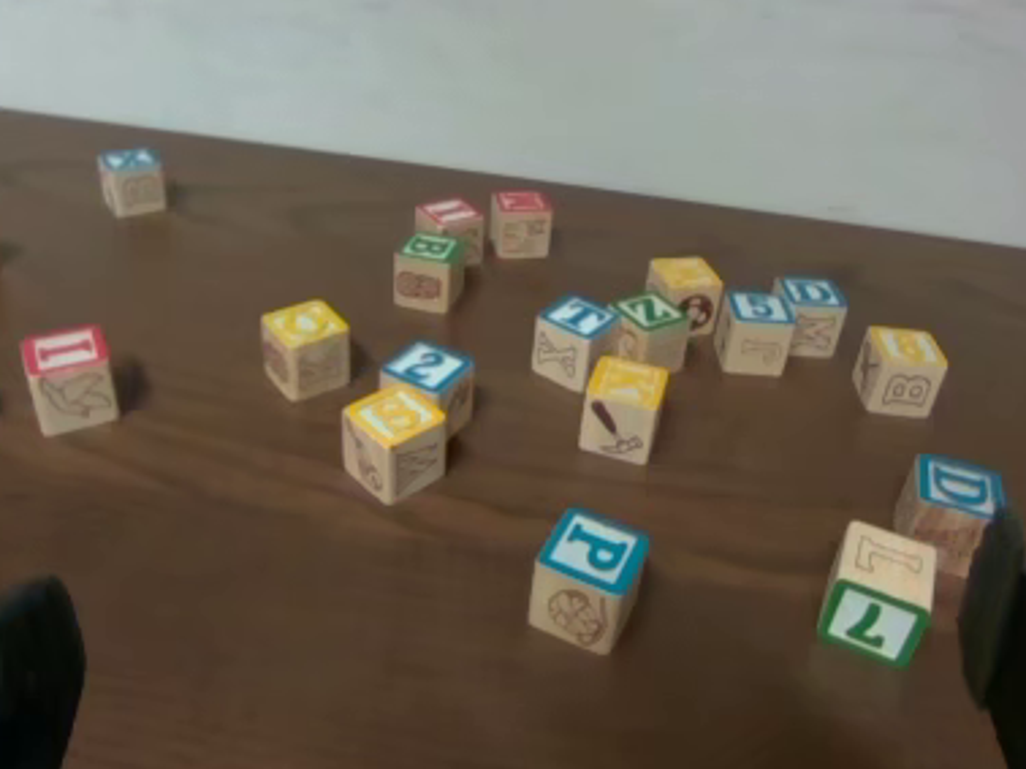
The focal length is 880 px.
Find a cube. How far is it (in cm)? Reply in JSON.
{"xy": [593, 552], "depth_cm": 28.6}
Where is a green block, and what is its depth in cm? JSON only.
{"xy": [869, 620], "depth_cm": 28.8}
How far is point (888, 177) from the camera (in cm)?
54.7
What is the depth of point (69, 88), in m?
0.625
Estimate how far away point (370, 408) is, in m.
0.340
